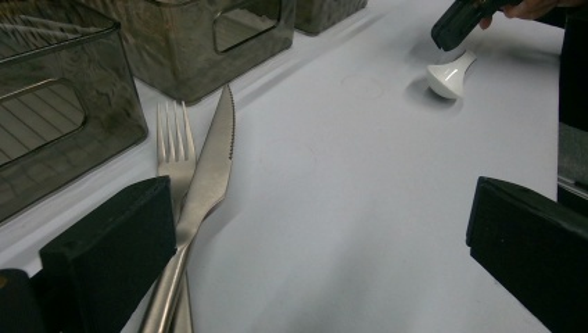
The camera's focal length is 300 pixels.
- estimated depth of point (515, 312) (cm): 15.5
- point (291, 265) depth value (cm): 15.9
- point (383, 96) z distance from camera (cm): 27.6
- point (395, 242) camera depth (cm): 17.5
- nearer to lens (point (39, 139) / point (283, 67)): point (39, 139)
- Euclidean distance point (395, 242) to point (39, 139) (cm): 23.4
